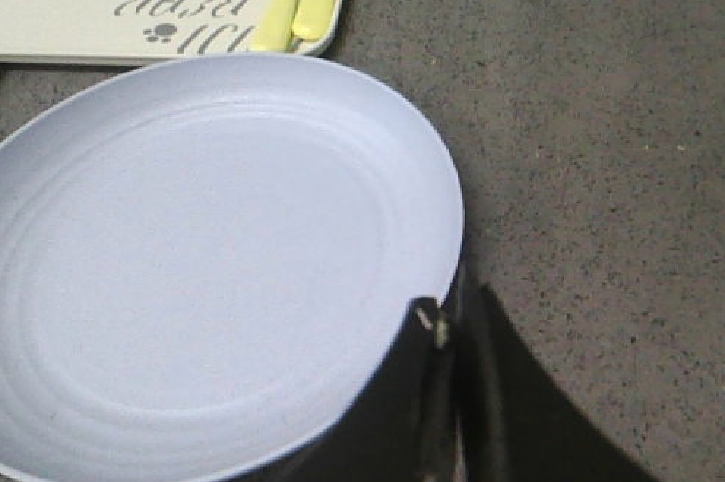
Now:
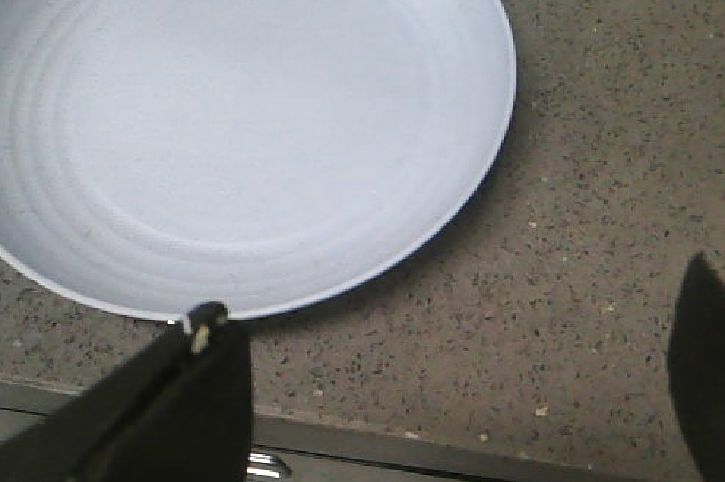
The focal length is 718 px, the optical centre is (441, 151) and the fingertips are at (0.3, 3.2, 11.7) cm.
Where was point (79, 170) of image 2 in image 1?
[43, 354]
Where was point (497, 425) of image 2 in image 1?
out of view
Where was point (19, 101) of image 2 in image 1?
out of view
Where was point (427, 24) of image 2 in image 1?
[378, 170]
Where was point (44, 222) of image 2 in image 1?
[8, 411]
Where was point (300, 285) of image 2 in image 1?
[269, 441]
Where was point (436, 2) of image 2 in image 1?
[385, 149]
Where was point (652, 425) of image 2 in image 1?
out of view
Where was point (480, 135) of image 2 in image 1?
[435, 269]
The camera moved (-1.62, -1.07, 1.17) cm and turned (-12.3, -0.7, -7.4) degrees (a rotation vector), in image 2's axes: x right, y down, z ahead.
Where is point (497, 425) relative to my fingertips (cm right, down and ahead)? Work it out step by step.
In image 1: out of view, so can't triangulate
Estimated depth: about 25.3 cm
Right of the camera = (x - centre x) * depth / focal length = (497 - 441) * 25.3 / 718 = 2.0 cm
Down from the camera = (y - centre y) * depth / focal length = (425 - 151) * 25.3 / 718 = 9.7 cm
Offset = (right, down, depth) - fingertips = (2.0, 9.7, 25.3) - (0.3, 3.2, 11.7) = (1.7, 6.5, 13.6) cm
If I closed now, would that point be between the fingertips? no
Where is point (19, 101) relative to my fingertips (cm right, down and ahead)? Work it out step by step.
In image 1: out of view, so can't triangulate
Estimated depth: about 30.2 cm
Right of the camera: about -17.5 cm
Down from the camera: about -2.1 cm
Offset = (right, down, depth) - fingertips = (-17.5, -2.1, 30.2) - (0.3, 3.2, 11.7) = (-17.8, -5.3, 18.5) cm
If I closed now, would that point be between the fingertips? no
